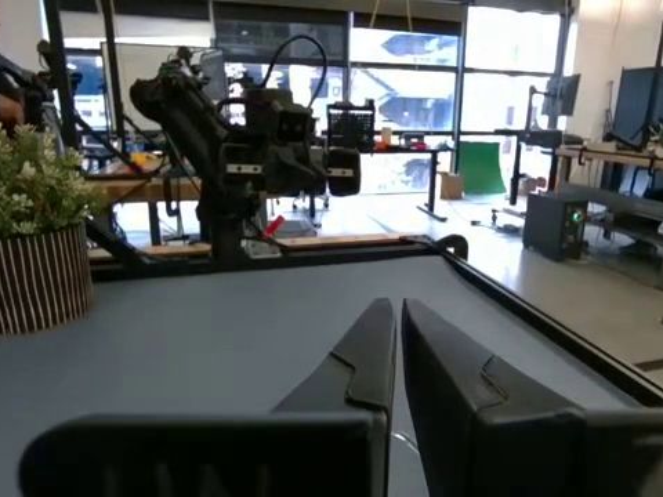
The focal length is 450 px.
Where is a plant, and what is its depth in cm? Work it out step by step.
Location: (8, 191)
Opposite edges: (12, 137), (12, 235)
Size in pixels = 235 - 137 = 98 px
Real size ~ 10.6 cm
Depth = focal length * real size / size in pixels = 450 * 10.6 / 98 = 48.7 cm
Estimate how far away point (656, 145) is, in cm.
284.7
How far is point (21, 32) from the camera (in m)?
2.978
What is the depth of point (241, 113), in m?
0.676
